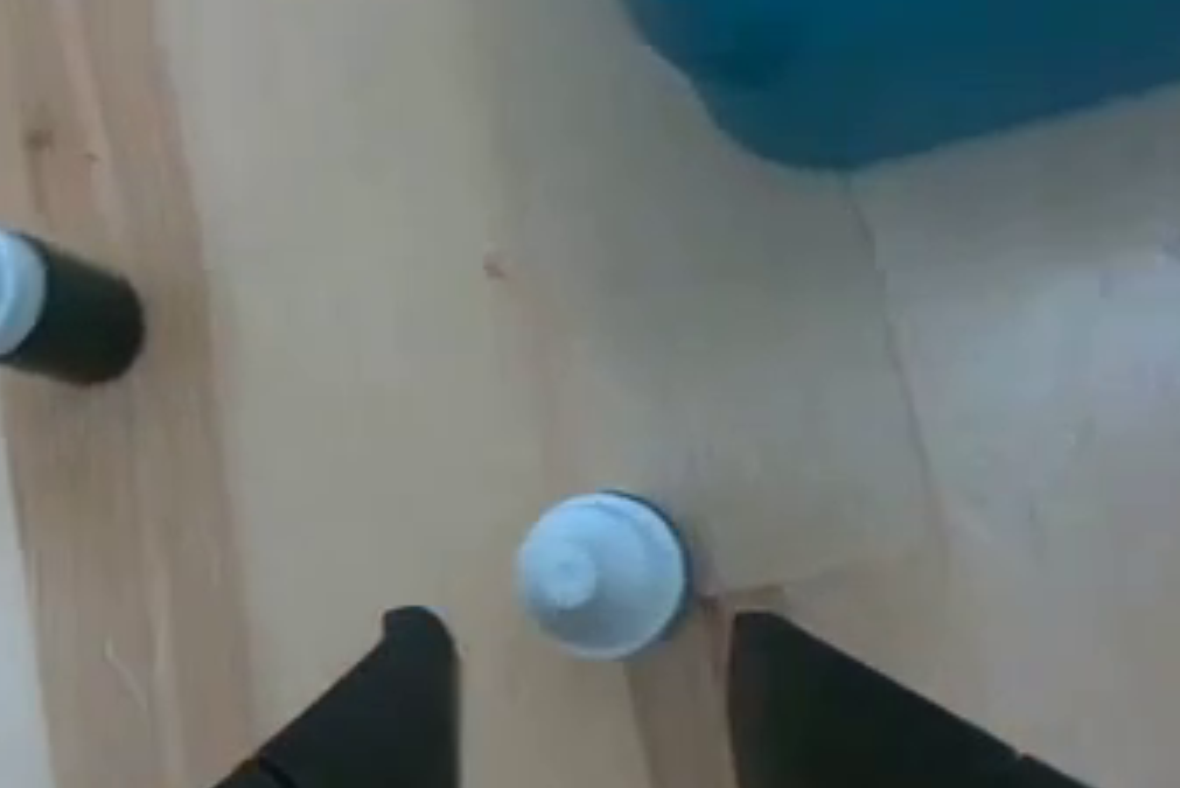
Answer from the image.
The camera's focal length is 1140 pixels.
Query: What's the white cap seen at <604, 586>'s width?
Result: 0.7 inches
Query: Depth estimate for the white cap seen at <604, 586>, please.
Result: 4.5 inches
